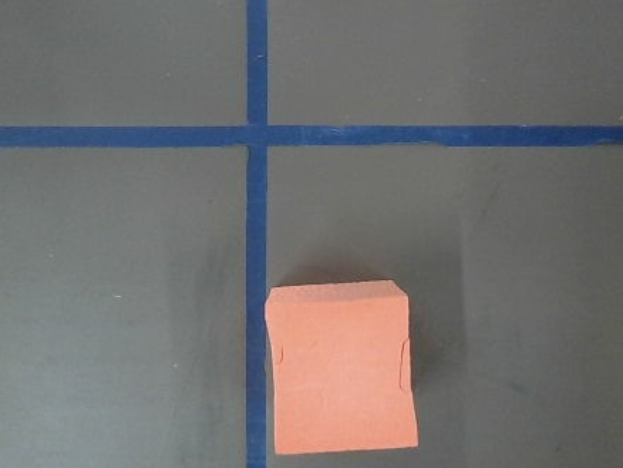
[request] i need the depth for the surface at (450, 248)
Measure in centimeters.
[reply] 32.1 centimeters, roughly.
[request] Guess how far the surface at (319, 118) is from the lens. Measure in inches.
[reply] 12.6 inches from the camera.
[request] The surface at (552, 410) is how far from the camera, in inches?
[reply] Close to 12.7 inches.
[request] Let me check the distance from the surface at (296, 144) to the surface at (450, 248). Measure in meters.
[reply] Estimated: 0.090 meters.
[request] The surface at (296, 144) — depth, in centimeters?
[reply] 32.0 centimeters.
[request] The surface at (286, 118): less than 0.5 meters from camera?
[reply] Yes
